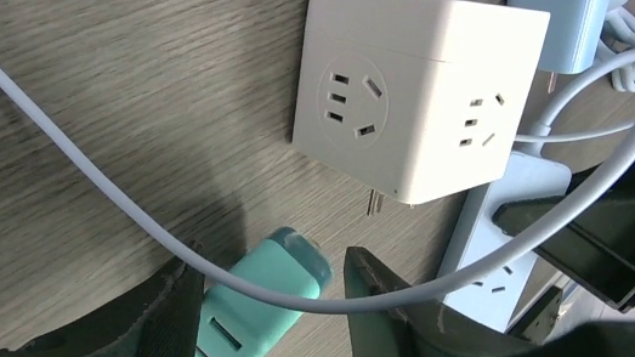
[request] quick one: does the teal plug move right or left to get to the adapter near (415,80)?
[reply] Right.
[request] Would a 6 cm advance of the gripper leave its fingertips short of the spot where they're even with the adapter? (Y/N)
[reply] N.
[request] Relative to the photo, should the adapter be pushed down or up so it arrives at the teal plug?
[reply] Down.
